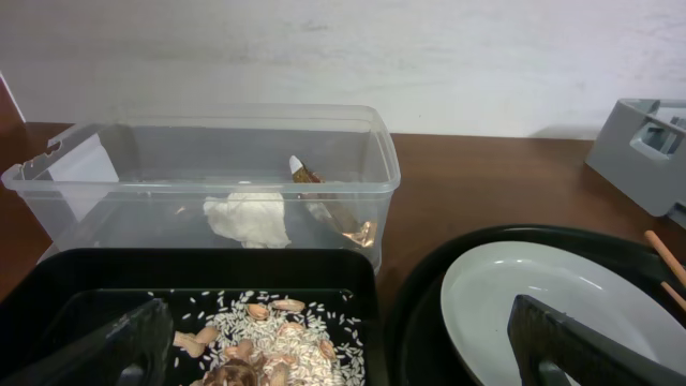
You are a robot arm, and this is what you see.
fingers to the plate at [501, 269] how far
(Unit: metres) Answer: 0.292
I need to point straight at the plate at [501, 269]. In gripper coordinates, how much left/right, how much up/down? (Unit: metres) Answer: right: 0.155; down: 0.144
